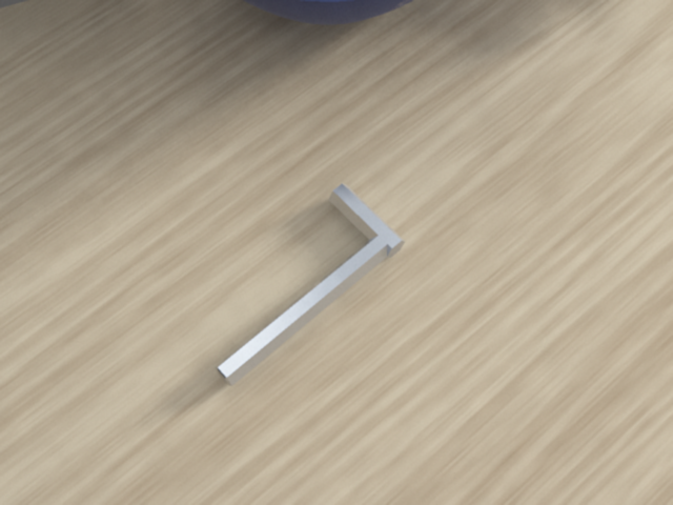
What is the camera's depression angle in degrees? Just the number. 65
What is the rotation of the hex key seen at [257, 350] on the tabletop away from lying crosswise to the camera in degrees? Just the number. 42
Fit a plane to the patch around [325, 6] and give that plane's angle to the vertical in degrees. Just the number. 25
